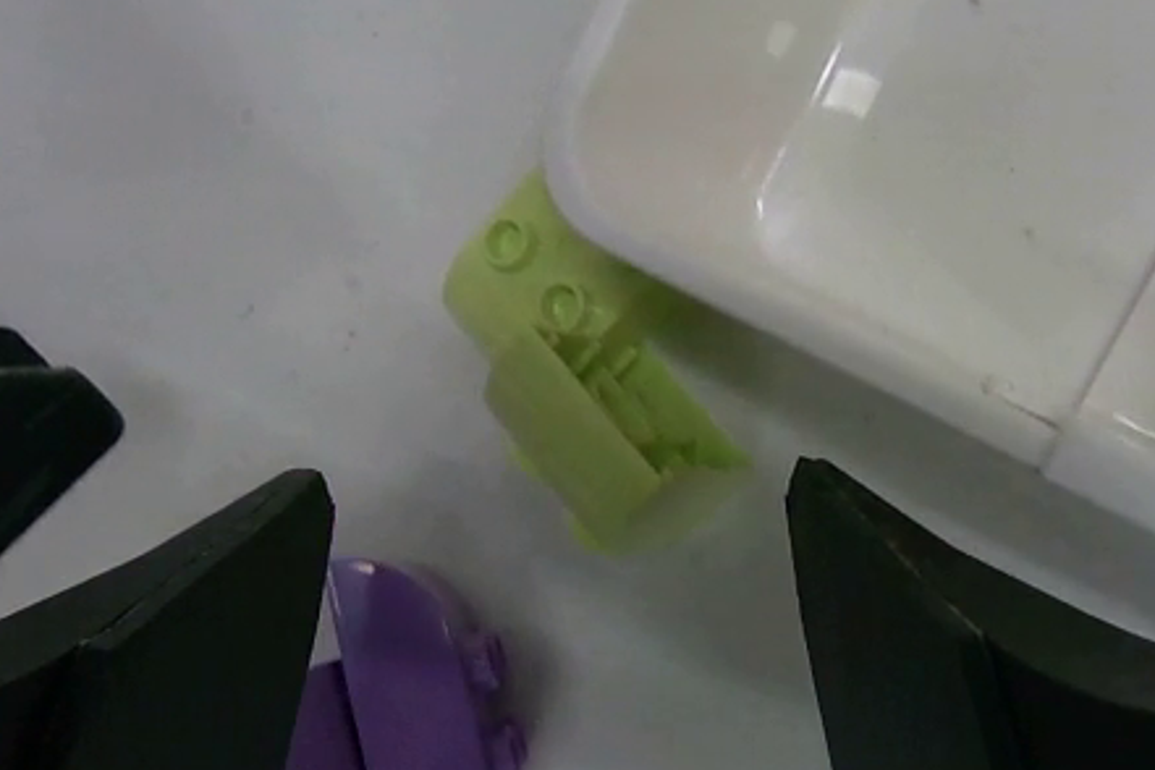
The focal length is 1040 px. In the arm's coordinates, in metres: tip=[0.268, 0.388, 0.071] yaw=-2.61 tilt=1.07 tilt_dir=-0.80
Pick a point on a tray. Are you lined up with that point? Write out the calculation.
Tray: pixel (983, 61)
Where the gripper would land if lowered vertically: (565, 487)
Offset right in the picture ≈ 0.059 m
Offset up in the picture ≈ 0.069 m
Picture right, in the arm's axes = (cos(yaw), sin(yaw)) = (cos(-2.61), sin(-2.61)) = (-0.862, -0.507)
Picture up, in the arm's axes = (-sin(yaw), cos(yaw)) = (0.507, -0.862)
Move = offset right · picture right + offset up · picture up = 0.059 · (-0.862, -0.507) + 0.069 · (0.507, -0.862) = (-0.016, -0.089) m
Target = tip + move = (0.268, 0.388) + (-0.016, -0.089) = (0.252, 0.299) m
Length of the move = √((-0.016)² + (-0.089)²) = 0.090 m
Lined up (within 0.02 m)? 0.090 ≥ 0.02, so no
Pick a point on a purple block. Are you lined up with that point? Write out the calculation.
Purple block: pixel (404, 752)
Where the gripper would land if lowered vertically: (565, 487)
Offset right in the picture ≈ -0.036 m
Offset up in the picture ≈ -0.043 m
Picture right, in the arm's axes = (cos(yaw), sin(yaw)) = (cos(-2.61), sin(-2.61)) = (-0.862, -0.507)
Picture up, in the arm's axes = (-sin(yaw), cos(yaw)) = (0.507, -0.862)
Move = offset right · picture right + offset up · picture up = -0.036 · (-0.862, -0.507) + (-0.043) · (0.507, -0.862) = (0.009, 0.055) m
Target = tip + move = (0.268, 0.388) + (0.009, 0.055) = (0.277, 0.443) m
Length of the move = √(0.009² + 0.055²) = 0.056 m
Lined up (within 0.02 m)? 0.056 ≥ 0.02, so no
